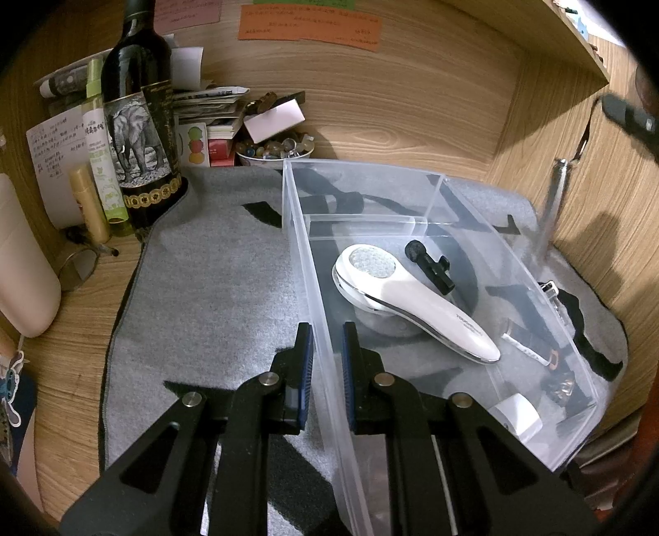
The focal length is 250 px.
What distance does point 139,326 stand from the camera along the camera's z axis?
15.0 centimetres

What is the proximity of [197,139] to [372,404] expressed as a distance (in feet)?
0.970

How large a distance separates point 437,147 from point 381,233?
294mm

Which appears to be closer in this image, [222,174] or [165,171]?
[165,171]

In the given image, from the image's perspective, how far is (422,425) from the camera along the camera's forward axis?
56 mm

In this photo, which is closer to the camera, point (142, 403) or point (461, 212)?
point (142, 403)

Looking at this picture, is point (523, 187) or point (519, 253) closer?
point (519, 253)

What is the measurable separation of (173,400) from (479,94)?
61.0cm

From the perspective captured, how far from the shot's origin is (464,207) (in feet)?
0.667

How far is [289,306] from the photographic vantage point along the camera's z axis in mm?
187

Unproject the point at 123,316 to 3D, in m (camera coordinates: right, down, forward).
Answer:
(-0.167, 0.040, 0.152)

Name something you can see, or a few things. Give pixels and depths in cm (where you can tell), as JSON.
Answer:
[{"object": "green spray bottle", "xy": [100, 153]}, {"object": "dark stick", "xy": [526, 342]}, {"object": "grey mat", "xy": [214, 288], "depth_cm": 18.7}, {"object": "cream flask", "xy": [20, 264]}, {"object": "slim silver metal rod", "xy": [552, 206]}, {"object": "clear plastic bin", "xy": [416, 187]}]

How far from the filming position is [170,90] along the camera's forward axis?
0.149m

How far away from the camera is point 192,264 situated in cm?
20.0

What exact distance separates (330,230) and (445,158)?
348 mm

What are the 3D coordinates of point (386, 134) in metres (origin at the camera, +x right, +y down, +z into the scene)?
(0.100, -0.229, 0.389)

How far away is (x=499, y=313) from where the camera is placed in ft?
0.572

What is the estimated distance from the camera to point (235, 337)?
0.532 feet
